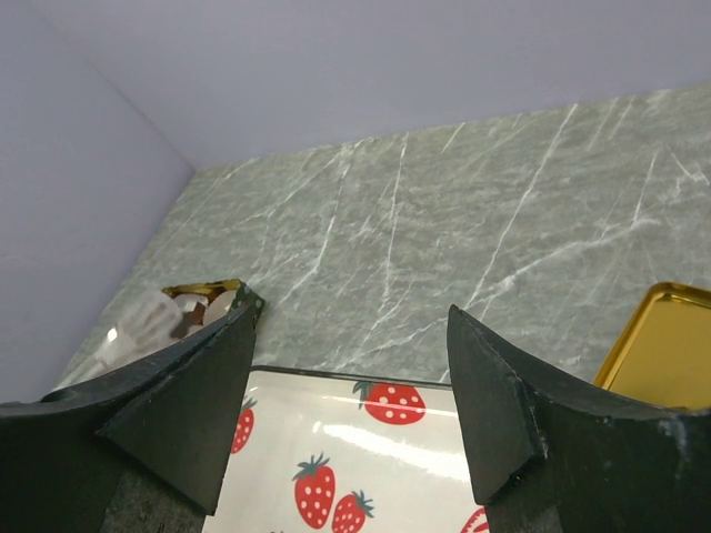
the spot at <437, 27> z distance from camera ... 53.9 centimeters
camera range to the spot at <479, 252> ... 49.0 centimeters
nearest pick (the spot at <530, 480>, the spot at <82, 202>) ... the spot at <530, 480>
